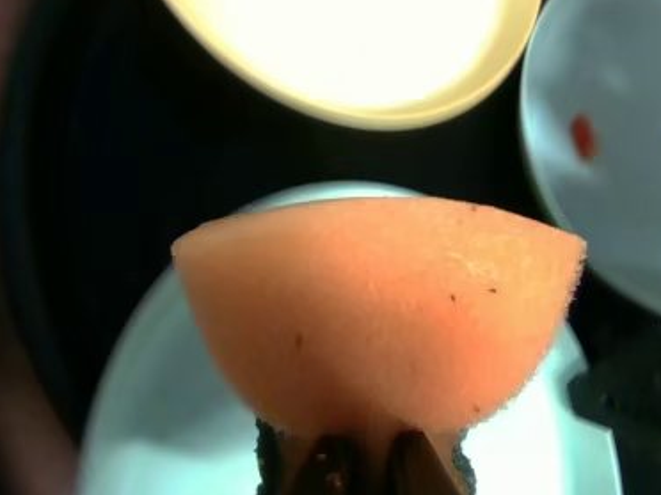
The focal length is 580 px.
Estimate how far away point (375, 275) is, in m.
0.085
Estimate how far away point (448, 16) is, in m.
0.250
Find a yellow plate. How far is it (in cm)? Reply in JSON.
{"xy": [368, 20], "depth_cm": 23.5}
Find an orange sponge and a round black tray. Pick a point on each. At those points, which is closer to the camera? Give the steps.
Orange sponge: pixel (379, 304), depth ≈ 8.5 cm
Round black tray: pixel (146, 142), depth ≈ 19.9 cm
Depths: 8.5 < 19.9
Answer: orange sponge
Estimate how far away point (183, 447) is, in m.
0.169
